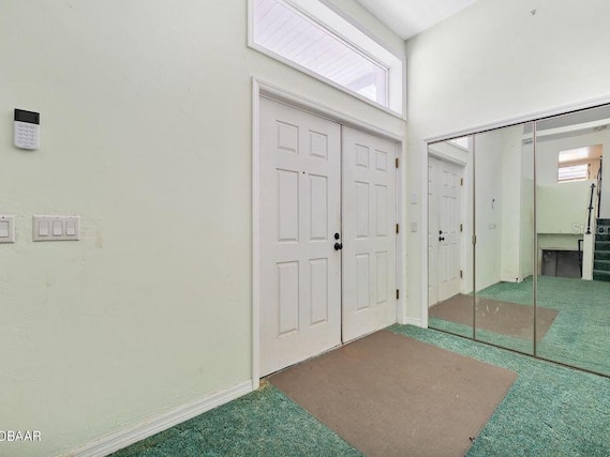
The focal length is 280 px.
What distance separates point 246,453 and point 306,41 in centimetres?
316

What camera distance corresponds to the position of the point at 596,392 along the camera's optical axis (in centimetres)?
189

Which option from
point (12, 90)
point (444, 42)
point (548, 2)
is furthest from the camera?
point (444, 42)

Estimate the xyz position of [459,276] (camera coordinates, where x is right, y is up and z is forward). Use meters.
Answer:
(1.59, -0.50, 2.94)

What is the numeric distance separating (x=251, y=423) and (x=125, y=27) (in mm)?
2230

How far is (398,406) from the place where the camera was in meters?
1.75

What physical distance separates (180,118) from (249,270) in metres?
1.02

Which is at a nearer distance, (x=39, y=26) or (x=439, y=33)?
(x=39, y=26)

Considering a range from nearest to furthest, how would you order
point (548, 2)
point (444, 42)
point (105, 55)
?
point (105, 55) → point (548, 2) → point (444, 42)

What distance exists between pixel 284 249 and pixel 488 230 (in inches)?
79.4

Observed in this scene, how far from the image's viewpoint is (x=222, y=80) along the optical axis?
1754 mm

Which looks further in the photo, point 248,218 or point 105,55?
point 248,218

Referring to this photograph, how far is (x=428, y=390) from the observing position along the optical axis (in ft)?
6.29

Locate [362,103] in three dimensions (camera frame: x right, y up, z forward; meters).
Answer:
(0.55, 1.20, 2.70)

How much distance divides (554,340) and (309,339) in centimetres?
209

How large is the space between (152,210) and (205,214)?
0.95ft

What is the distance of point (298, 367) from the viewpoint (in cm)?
221

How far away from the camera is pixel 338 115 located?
245cm

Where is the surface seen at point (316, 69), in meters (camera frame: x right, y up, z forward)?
(0.12, 1.69, 2.98)

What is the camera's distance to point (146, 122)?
1475 millimetres

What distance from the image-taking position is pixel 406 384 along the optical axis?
1981mm

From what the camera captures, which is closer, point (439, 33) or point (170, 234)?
point (170, 234)

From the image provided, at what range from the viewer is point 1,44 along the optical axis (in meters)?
1.12
